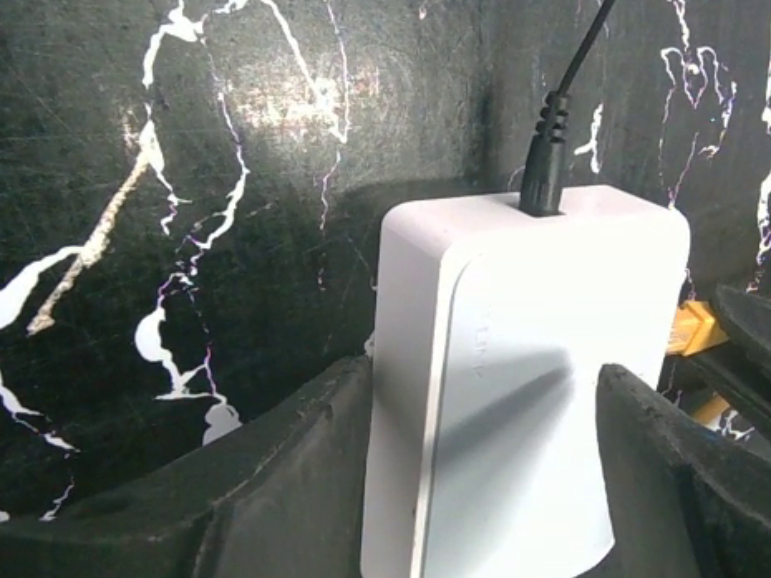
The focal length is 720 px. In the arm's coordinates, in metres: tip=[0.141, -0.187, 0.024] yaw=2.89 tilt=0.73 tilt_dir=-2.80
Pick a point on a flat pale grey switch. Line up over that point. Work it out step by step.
Flat pale grey switch: pixel (514, 398)
Spot straight below the gripper: (479, 375)
Gap right in the image ~ 0.004 m
Gap up in the image ~ -0.003 m
Image right, in the arm's axes = (cos(yaw), sin(yaw)) = (cos(2.89), sin(2.89)) = (-0.969, 0.249)
Image up, in the arm's axes = (-sin(yaw), cos(yaw)) = (-0.249, -0.969)
Move = gap right * image right + gap up * image up = 0.004 * (-0.969, 0.249) + (-0.003) * (-0.249, -0.969) = (-0.003, 0.004) m
Target = tip + move = (0.141, -0.187) + (-0.003, 0.004) = (0.138, -0.183) m
Distance to move = sqrt((-0.003)**2 + 0.004**2) = 0.005 m
Lined up to begin with (within 0.02 m)? 0.005 < 0.02, so yes
